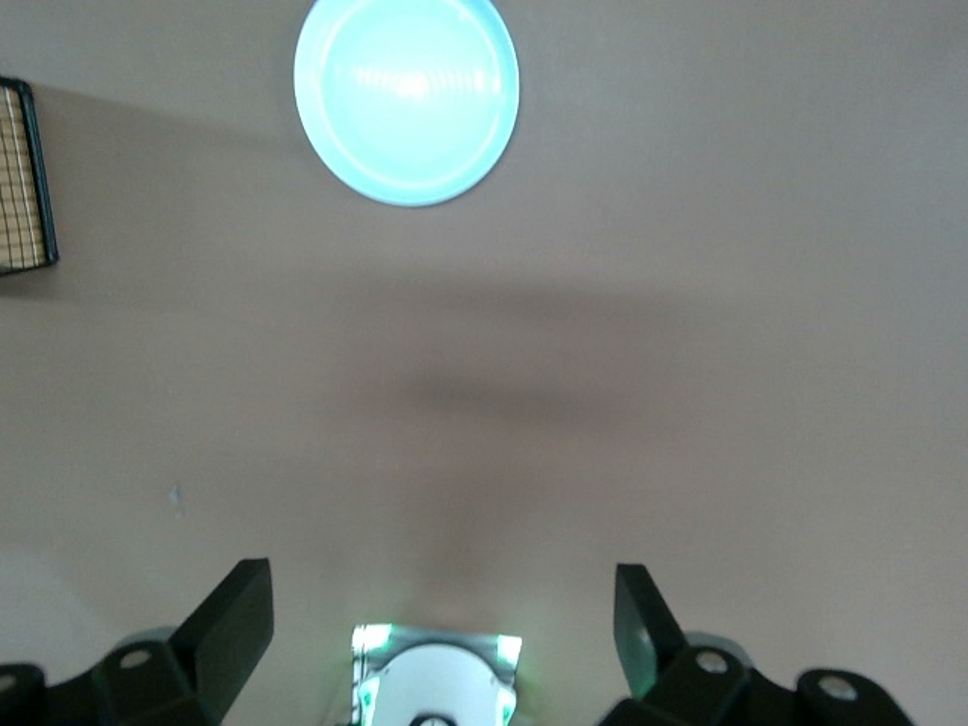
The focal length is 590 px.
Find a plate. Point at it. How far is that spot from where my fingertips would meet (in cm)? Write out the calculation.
Where the fingertips would meet: pixel (449, 578), depth ≈ 16.4 cm
Plate: pixel (409, 89), depth ≈ 49.0 cm
Ahead = object depth - fingertip depth = 49.0 - 16.4 = 32.6 cm
Right of the fingertips ≈ -5.5 cm
Down from the fingertips ≈ -29.2 cm
Straight-line distance = √(ahead² + right² + down²) = √(32.6² + (-5.5)² + (-29.2)²) = 44.1 cm
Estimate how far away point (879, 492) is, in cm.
61.1
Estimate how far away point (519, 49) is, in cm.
48.2
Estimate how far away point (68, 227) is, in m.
0.537
